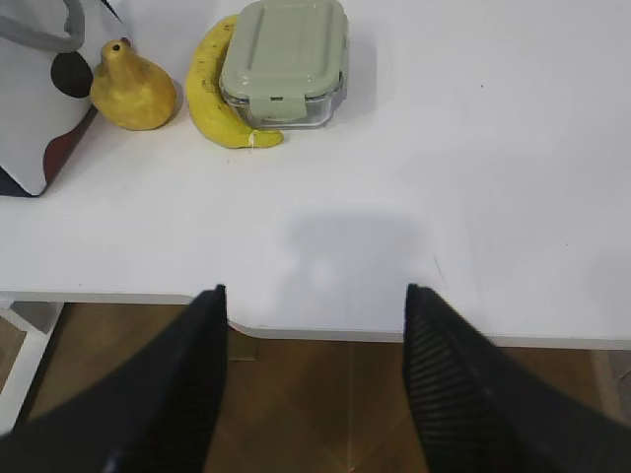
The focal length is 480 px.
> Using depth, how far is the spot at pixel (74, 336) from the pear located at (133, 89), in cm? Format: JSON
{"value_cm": 101.9}
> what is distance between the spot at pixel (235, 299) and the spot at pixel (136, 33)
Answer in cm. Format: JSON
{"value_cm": 37.1}
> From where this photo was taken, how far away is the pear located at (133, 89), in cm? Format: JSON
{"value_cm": 42.5}
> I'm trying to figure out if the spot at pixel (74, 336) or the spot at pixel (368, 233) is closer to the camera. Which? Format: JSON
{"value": "spot at pixel (368, 233)"}
